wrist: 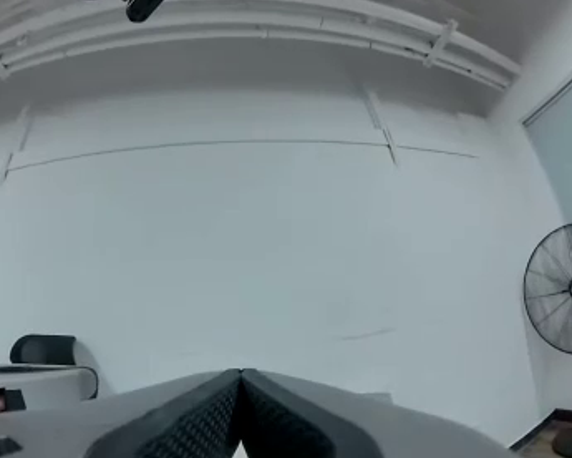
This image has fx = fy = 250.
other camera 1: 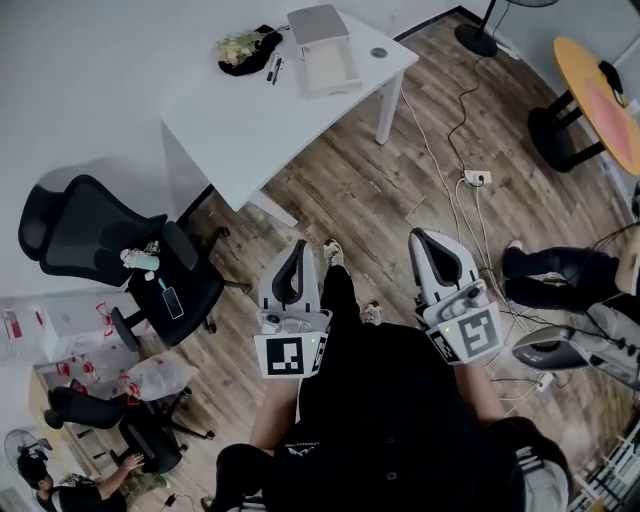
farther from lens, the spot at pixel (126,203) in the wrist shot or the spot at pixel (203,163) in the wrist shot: The spot at pixel (203,163) in the wrist shot.
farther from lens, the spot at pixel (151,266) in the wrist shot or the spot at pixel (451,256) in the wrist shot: The spot at pixel (451,256) in the wrist shot.
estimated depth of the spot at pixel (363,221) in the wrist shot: 1.4 m.
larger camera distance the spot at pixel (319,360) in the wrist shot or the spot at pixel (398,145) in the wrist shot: The spot at pixel (398,145) in the wrist shot.
